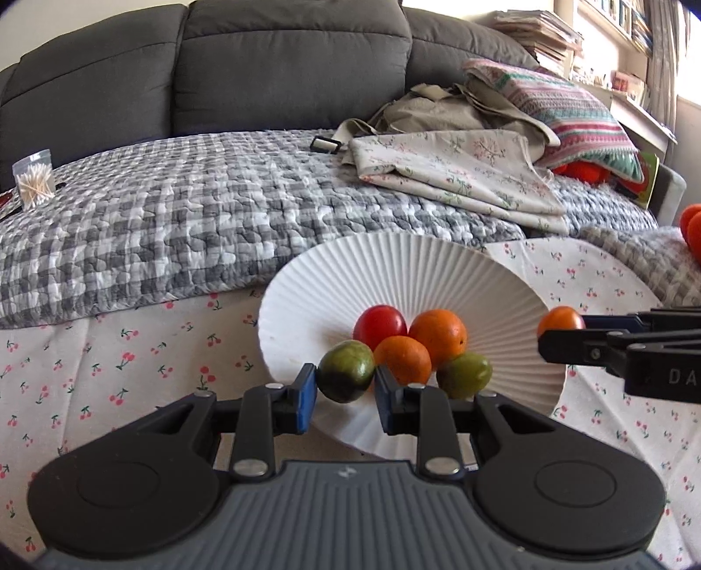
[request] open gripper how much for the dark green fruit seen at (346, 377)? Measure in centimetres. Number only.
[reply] 2.5
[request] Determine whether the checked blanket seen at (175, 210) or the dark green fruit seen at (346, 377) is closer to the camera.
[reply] dark green fruit
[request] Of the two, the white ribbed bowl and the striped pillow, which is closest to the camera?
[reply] white ribbed bowl
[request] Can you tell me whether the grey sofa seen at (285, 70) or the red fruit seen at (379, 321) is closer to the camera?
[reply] red fruit
